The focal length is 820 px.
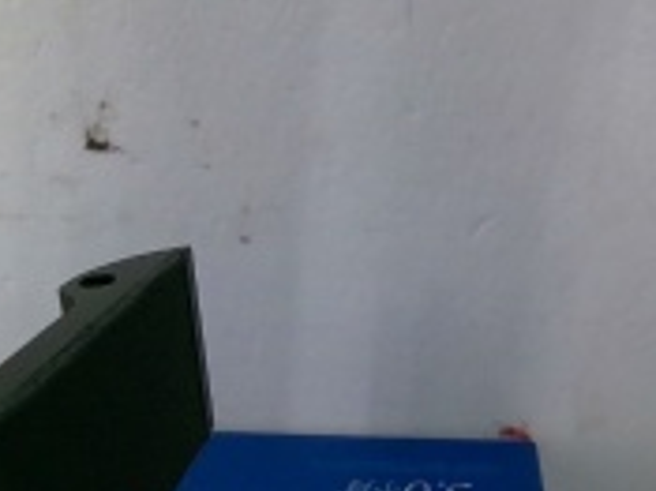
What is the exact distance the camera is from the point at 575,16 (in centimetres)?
19.3

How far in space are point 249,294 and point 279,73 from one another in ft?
0.194

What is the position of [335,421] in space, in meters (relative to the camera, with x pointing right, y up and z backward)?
(0.003, -0.050, -0.233)

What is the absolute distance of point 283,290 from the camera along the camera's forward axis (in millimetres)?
225

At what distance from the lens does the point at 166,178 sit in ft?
0.725

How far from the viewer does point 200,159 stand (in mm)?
218

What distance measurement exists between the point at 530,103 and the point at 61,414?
15.3 centimetres

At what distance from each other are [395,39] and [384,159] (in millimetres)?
30

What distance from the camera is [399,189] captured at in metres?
0.212

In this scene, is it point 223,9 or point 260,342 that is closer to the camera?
point 223,9

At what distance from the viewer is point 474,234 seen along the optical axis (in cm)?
21.2

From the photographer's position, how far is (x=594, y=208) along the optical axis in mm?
205

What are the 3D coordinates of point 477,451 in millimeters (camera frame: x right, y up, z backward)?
(41, -57, -220)

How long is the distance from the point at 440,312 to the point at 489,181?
0.038m

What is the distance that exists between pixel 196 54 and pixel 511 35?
0.077 m

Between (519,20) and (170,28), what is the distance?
0.085 meters

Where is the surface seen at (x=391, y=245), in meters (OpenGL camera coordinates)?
(0.017, 0.000, -0.216)

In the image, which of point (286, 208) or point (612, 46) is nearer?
point (612, 46)

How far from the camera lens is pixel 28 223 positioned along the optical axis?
23.0 cm

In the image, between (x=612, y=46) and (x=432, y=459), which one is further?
(x=432, y=459)

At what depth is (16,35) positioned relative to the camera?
8.54 inches
